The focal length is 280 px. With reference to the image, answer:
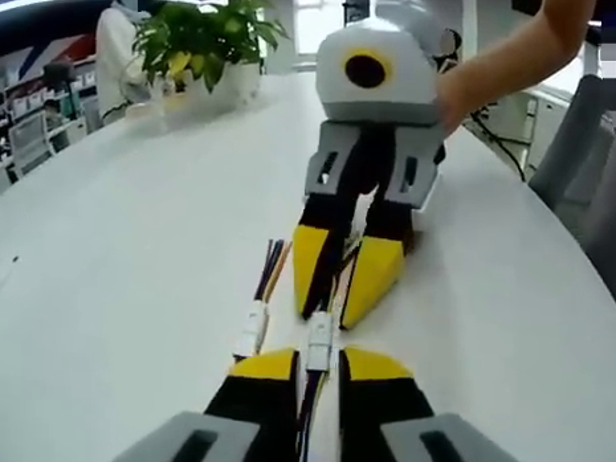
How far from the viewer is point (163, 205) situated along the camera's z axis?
25.9 centimetres

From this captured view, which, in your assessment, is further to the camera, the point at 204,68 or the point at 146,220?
the point at 204,68

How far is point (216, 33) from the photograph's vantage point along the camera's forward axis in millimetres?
483

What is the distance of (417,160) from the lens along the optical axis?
152 millimetres

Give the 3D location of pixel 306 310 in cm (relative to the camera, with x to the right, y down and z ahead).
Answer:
(-0.1, 4.2, 14.2)

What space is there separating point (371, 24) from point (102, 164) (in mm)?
515

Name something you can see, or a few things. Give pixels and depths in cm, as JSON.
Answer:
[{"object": "white connector", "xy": [319, 342], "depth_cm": 12.8}, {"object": "potted plant", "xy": [207, 44], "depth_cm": 48.3}, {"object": "white table", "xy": [101, 289], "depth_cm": 16.4}]

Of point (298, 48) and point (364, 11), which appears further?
point (298, 48)

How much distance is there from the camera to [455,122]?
0.209m

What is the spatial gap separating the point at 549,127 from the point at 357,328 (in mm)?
2945

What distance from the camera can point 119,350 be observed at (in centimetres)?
12.5

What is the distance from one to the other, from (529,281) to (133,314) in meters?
0.264

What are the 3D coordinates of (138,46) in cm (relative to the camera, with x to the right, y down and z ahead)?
(-42.7, -44.2, 47.8)

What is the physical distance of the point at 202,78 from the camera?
1.744 feet

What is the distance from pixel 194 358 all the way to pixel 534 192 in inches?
14.03

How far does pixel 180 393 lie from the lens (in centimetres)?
10.9

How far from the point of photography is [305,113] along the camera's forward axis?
540 millimetres

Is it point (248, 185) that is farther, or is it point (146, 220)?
point (248, 185)
